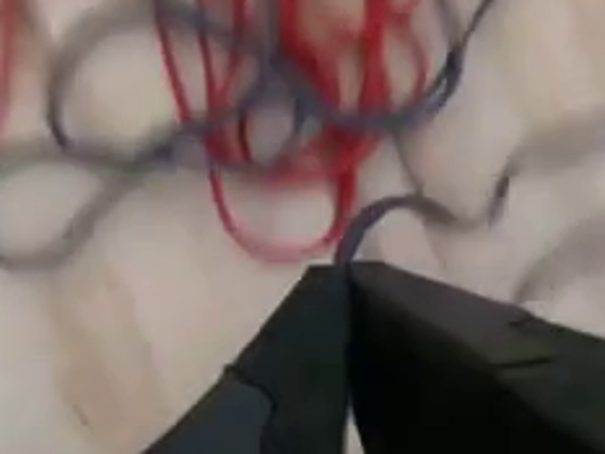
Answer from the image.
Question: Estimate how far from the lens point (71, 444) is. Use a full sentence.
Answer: Point (71, 444) has a depth from the camera of 170 mm.

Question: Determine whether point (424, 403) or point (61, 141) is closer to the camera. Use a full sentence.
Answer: Comparing point (424, 403) and point (61, 141), the smaller distance from the camera belongs to point (424, 403).

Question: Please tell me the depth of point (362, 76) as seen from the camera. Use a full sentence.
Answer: Point (362, 76) appears at a camera distance of 183 mm.

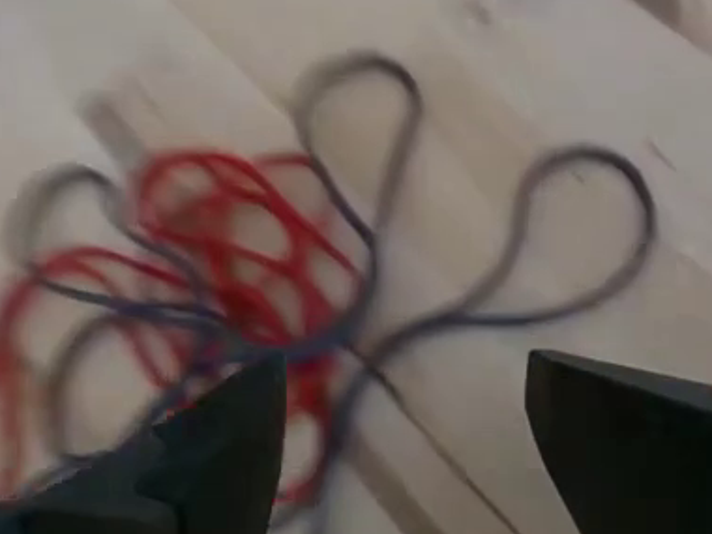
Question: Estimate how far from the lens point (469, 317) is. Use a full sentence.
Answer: Point (469, 317) has a depth from the camera of 139 mm.

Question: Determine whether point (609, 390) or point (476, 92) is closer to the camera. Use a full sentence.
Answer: Comparing point (609, 390) and point (476, 92), the smaller distance from the camera belongs to point (609, 390).

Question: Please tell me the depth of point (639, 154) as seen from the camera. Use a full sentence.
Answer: Point (639, 154) appears at a camera distance of 145 mm.

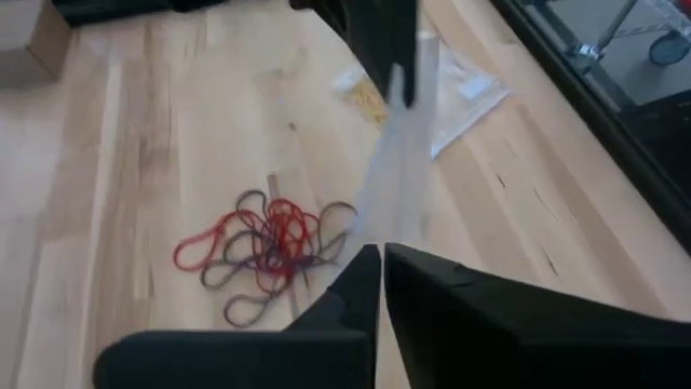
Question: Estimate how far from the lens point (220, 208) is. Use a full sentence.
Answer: Point (220, 208) has a depth from the camera of 348 mm.

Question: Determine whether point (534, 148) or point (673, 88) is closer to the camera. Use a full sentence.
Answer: Comparing point (534, 148) and point (673, 88), the smaller distance from the camera belongs to point (534, 148).

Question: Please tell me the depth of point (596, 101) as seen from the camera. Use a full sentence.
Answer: Point (596, 101) appears at a camera distance of 384 mm.

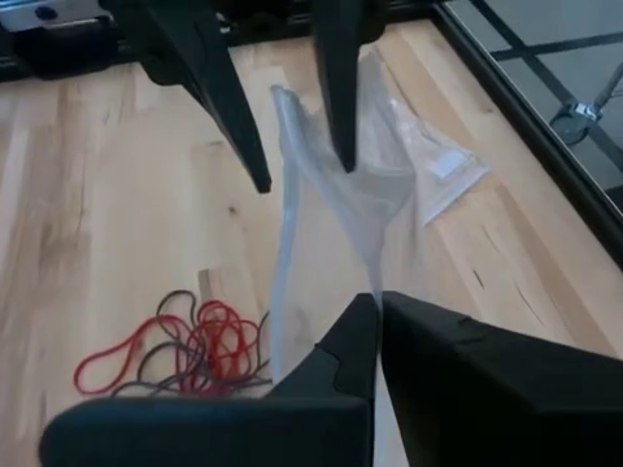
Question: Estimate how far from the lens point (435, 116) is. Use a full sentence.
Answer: Point (435, 116) has a depth from the camera of 473 mm.

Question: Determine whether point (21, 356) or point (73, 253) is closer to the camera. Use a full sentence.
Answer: Comparing point (21, 356) and point (73, 253), the smaller distance from the camera belongs to point (21, 356).

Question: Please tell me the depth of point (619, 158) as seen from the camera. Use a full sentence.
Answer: Point (619, 158) appears at a camera distance of 1385 mm.

